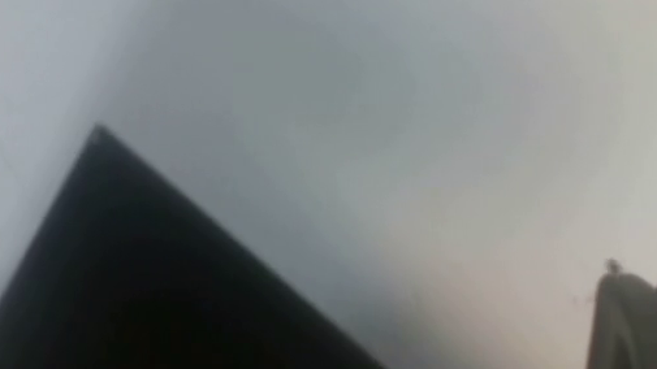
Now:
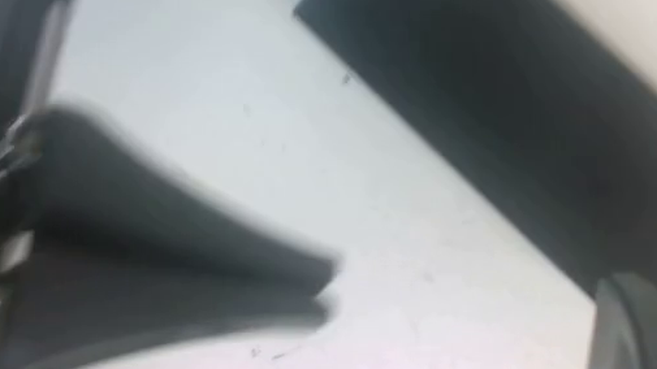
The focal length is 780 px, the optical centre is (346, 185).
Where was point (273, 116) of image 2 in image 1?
out of view
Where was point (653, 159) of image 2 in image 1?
out of view
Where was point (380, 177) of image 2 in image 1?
out of view
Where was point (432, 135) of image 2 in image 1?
out of view
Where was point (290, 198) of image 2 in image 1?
out of view
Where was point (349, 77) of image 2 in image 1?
out of view
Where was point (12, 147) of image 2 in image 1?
out of view
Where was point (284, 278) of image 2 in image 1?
out of view
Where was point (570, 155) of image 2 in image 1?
out of view
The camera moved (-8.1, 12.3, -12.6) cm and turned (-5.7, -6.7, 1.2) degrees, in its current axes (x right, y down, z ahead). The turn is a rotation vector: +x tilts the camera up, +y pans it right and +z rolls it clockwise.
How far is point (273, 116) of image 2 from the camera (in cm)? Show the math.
In image 1: out of view, so can't triangulate
Depth by eye ≈ 35.2 cm
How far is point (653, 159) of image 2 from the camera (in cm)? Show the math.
In image 1: out of view, so can't triangulate
Depth by eye ≈ 28.4 cm
